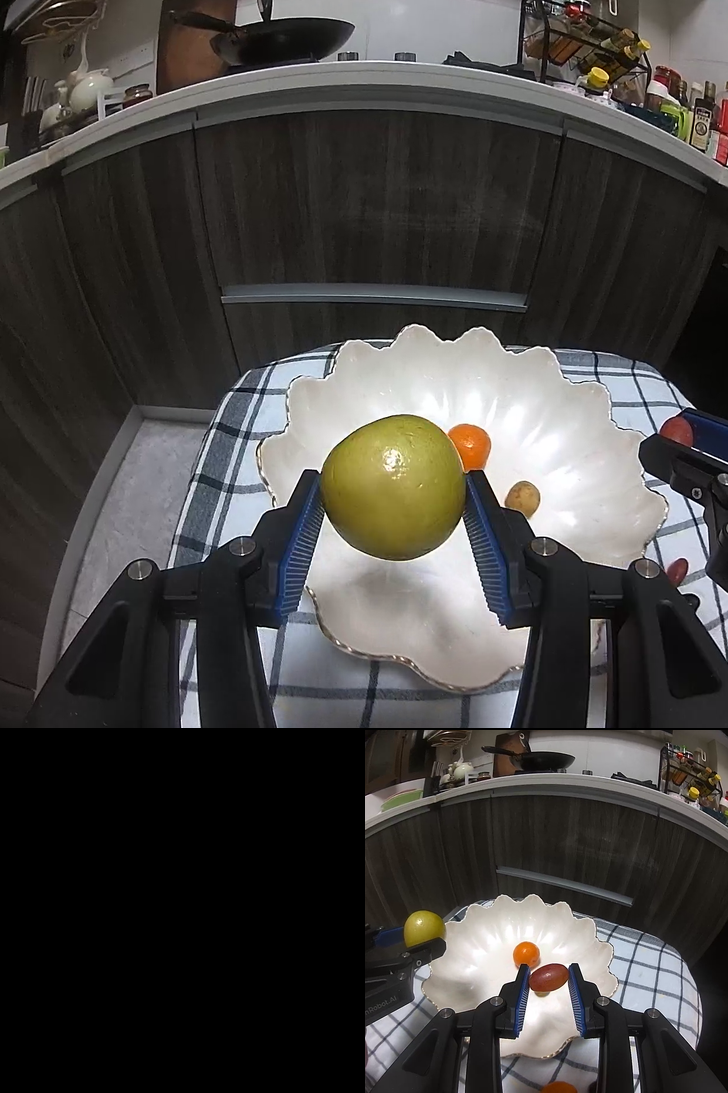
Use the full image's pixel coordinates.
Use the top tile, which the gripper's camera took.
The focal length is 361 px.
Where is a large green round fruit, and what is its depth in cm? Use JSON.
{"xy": [392, 485], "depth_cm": 9.7}
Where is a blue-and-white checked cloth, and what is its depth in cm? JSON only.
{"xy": [233, 434], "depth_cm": 29.7}
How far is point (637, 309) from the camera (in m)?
0.63
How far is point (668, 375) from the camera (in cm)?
66.5
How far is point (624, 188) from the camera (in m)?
0.46
